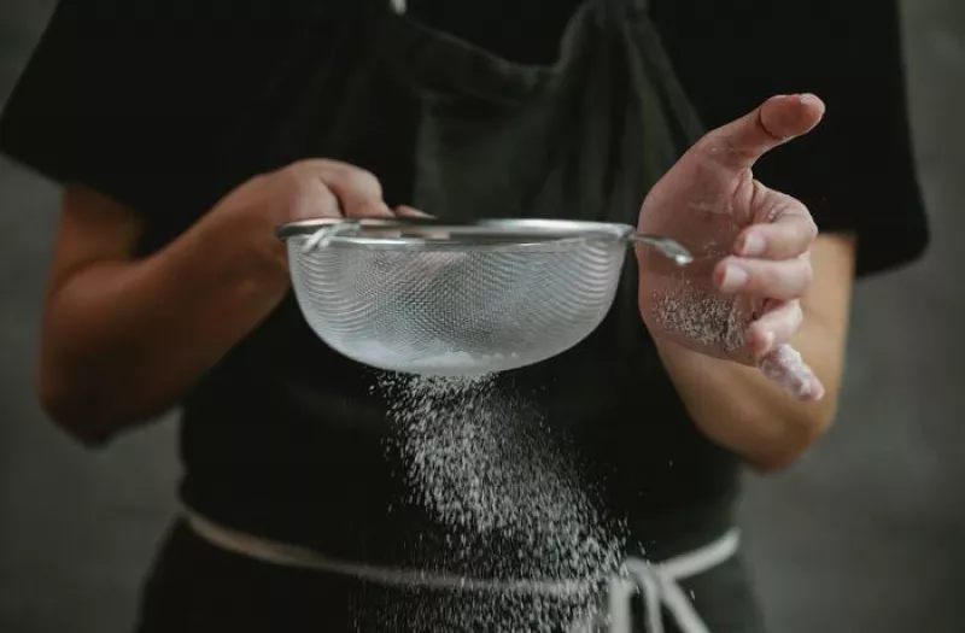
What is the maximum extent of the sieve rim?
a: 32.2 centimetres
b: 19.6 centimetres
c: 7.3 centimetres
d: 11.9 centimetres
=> b
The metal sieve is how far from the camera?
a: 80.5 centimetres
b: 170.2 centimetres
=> a
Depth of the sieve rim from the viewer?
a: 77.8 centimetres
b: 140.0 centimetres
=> a
